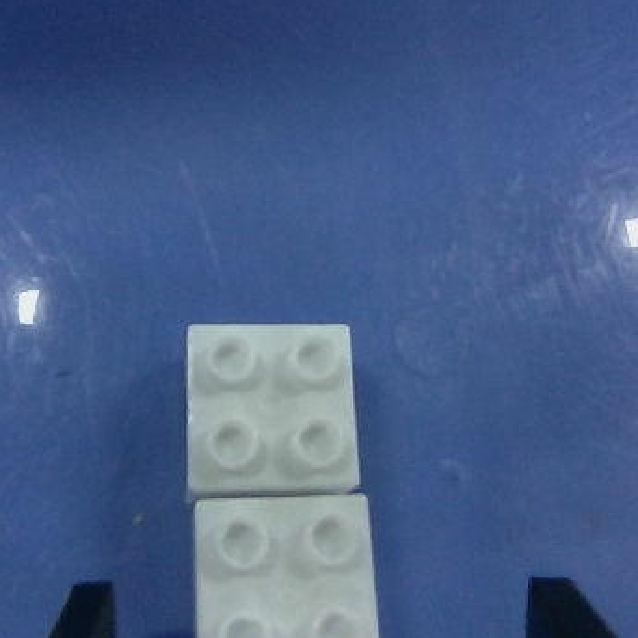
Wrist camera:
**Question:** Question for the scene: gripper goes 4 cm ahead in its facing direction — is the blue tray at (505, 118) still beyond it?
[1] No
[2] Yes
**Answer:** 2

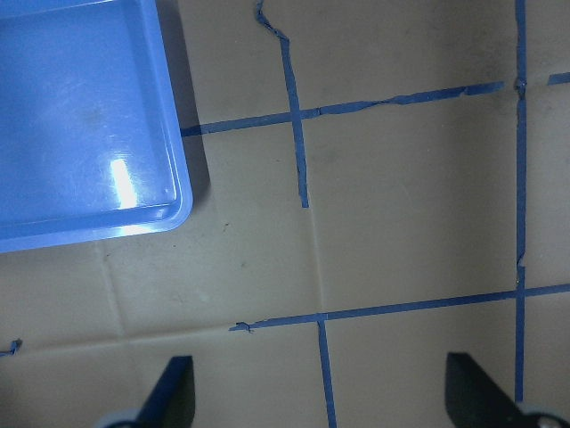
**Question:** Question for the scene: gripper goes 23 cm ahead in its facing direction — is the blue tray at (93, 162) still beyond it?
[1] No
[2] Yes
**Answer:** 2

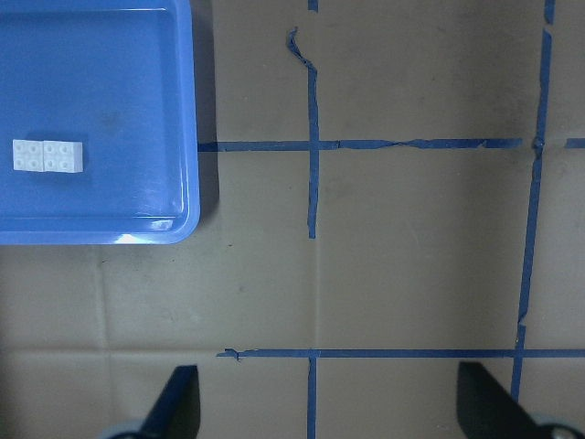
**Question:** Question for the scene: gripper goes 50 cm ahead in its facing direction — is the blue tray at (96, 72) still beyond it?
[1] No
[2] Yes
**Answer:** 1

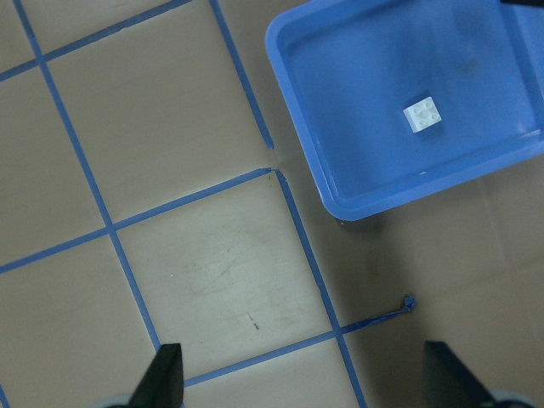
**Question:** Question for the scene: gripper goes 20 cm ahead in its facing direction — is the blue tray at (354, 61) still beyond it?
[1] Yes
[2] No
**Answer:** 1

